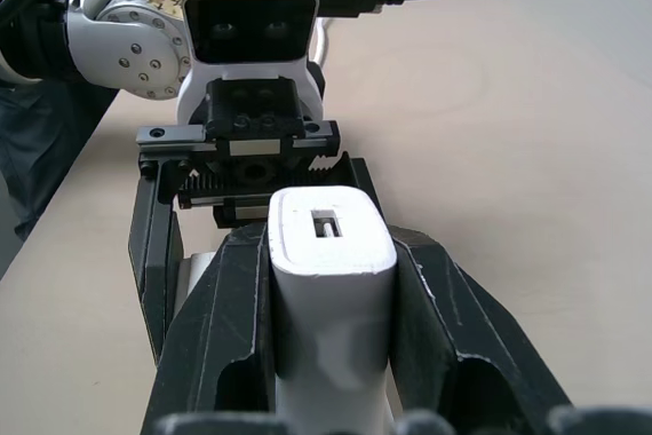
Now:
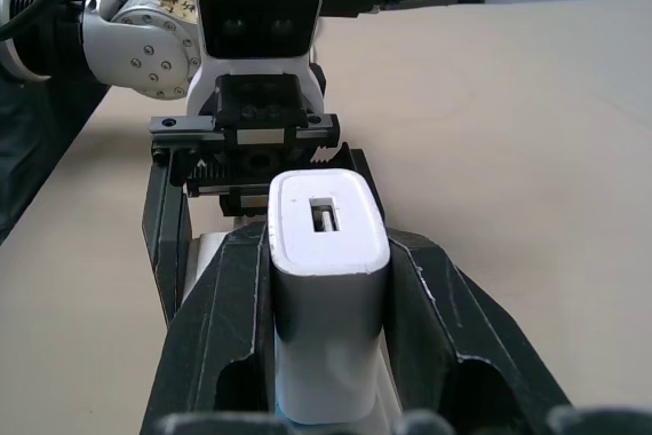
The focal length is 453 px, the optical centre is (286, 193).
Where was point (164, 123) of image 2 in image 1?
[151, 133]
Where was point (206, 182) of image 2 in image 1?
[198, 193]
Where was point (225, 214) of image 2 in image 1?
[220, 226]
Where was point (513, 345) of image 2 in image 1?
on the gripper
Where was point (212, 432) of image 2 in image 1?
on the gripper
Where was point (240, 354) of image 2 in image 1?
on the gripper
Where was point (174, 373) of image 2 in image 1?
on the gripper
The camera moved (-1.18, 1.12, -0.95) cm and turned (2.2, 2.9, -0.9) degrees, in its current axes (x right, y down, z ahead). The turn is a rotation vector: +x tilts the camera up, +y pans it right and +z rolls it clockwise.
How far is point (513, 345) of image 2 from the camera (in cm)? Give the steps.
In image 1: it moves with the camera, so can't triangulate
Estimated depth: about 6.2 cm
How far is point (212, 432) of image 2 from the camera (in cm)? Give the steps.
In image 1: it moves with the camera, so can't triangulate
Estimated depth: about 5.0 cm
